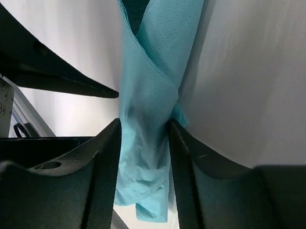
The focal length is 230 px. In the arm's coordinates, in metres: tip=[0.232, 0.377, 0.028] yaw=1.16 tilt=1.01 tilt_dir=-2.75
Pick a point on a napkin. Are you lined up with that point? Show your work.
Napkin: at (157, 71)
Going straight down, the gripper lands at: (145, 122)
Gap right in the image ≈ 0.017 m
Gap up in the image ≈ 0.036 m
Image right, in the arm's axes = (cos(yaw), sin(yaw)) = (cos(1.16), sin(1.16)) = (0.399, 0.917)
Image up, in the arm's axes = (-sin(yaw), cos(yaw)) = (-0.917, 0.399)
Move = gap right * image right + gap up * image up = 0.017 * (0.399, 0.917) + 0.036 * (-0.917, 0.399) = (-0.026, 0.030) m
Target = tip + move = (0.232, 0.377) + (-0.026, 0.030) = (0.206, 0.407) m
Distance to move = sqrt((-0.026)^2 + 0.030^2) = 0.040 m
Lined up (within 0.02 m)? 0.040 >= 0.02, so no
